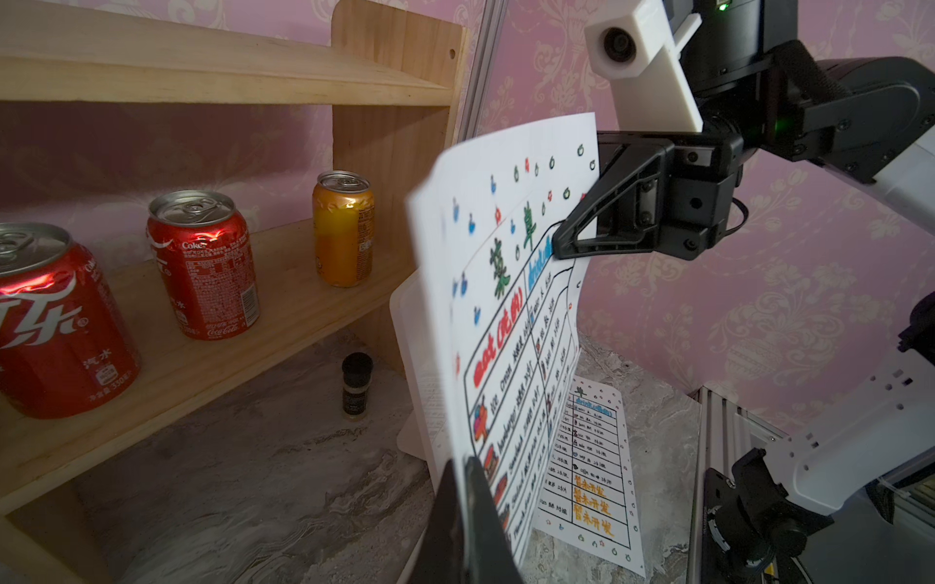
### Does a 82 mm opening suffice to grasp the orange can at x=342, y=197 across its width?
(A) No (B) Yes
(B)

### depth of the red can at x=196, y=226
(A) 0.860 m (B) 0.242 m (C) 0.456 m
(B)

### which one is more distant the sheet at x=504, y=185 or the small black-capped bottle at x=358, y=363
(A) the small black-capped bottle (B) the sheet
(A)

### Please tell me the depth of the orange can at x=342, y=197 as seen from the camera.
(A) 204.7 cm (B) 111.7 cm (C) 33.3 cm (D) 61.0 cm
(C)

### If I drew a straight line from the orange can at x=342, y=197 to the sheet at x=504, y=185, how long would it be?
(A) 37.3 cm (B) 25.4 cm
(B)

